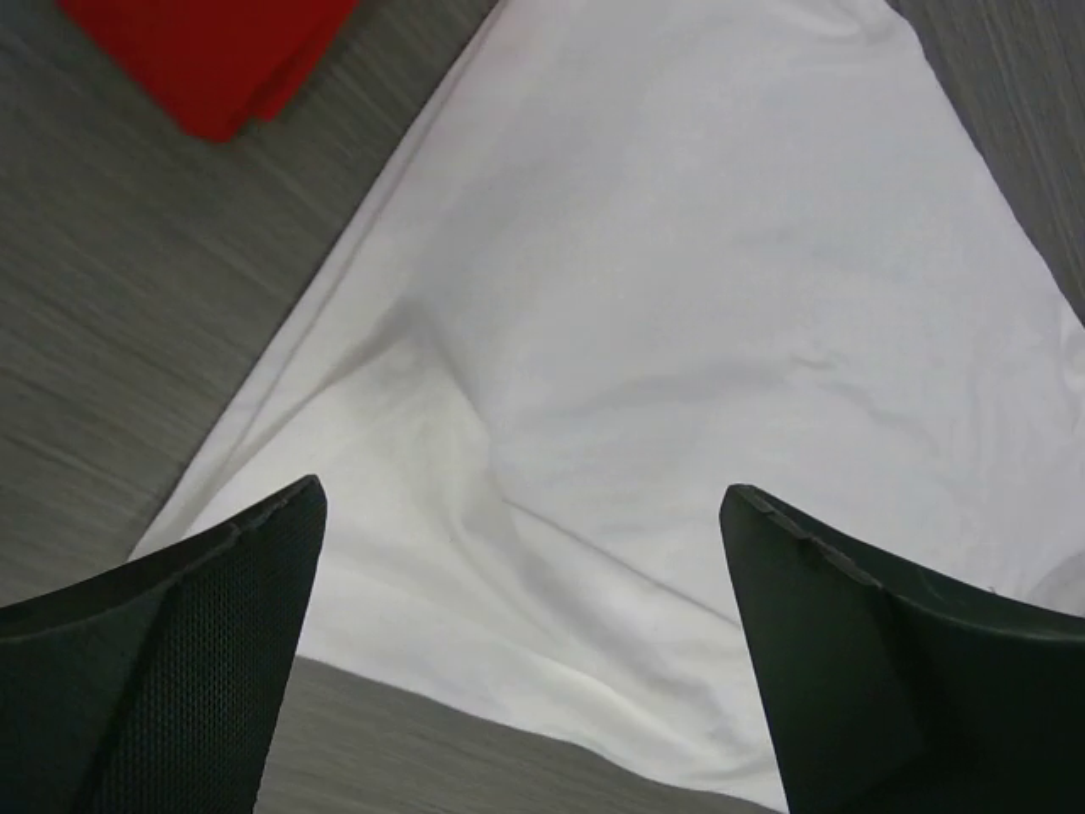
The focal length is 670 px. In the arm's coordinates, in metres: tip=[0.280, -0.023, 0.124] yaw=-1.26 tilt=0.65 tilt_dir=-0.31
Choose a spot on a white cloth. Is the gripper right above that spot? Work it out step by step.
White cloth: at (684, 250)
Where the gripper would land: (410, 361)
Error right in the picture ~ 0.115 m
Error up in the picture ~ 0.035 m
Picture right, in the arm's axes = (cos(yaw), sin(yaw)) = (cos(-1.26), sin(-1.26)) = (0.306, -0.952)
Picture up, in the arm's axes = (-sin(yaw), cos(yaw)) = (0.952, 0.306)
Move = error right * picture right + error up * picture up = 0.115 * (0.306, -0.952) + 0.035 * (0.952, 0.306) = (0.069, -0.099) m
Target = tip + move = (0.280, -0.023) + (0.069, -0.099) = (0.349, -0.122) m
Length of the move = sqrt(0.069**2 + (-0.099)**2) = 0.121 m
Lined up (within 0.02 m)? 0.121 >= 0.02, so no
